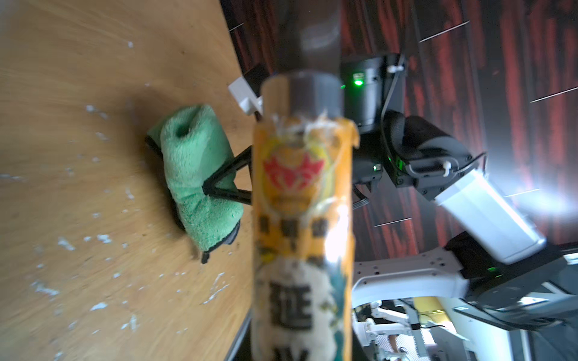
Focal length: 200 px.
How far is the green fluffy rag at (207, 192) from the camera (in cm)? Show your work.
Real size ≈ 15.6 cm
Edge pixels: (177, 110), (227, 244)
Size in pixels = √((227 − 177)² + (244 − 110)²) = 143 px
Depth = focal length × real size ÷ size in pixels = 200 × 15.6 ÷ 143 = 21.8 cm
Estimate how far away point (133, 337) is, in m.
0.177
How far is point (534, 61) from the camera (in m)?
0.504
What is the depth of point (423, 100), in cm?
56.2
